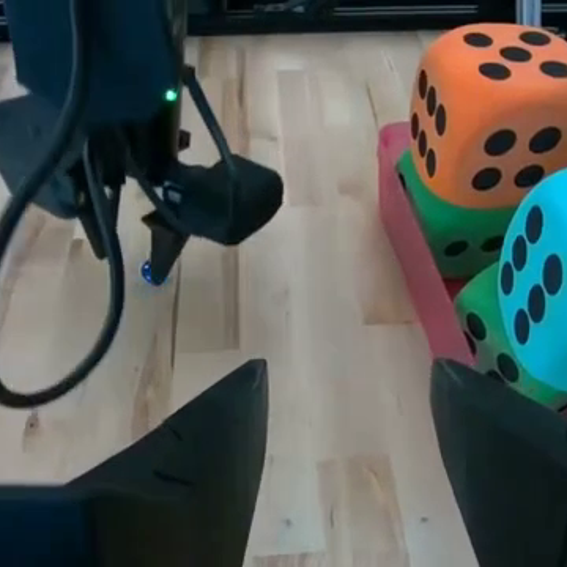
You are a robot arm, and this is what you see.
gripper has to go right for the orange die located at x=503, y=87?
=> yes
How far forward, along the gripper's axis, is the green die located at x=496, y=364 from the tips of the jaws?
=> 15.1 cm
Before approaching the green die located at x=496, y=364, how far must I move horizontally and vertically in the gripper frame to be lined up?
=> right by 9.3 cm, down by 7.9 cm
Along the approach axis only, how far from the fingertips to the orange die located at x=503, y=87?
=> 17.8 cm
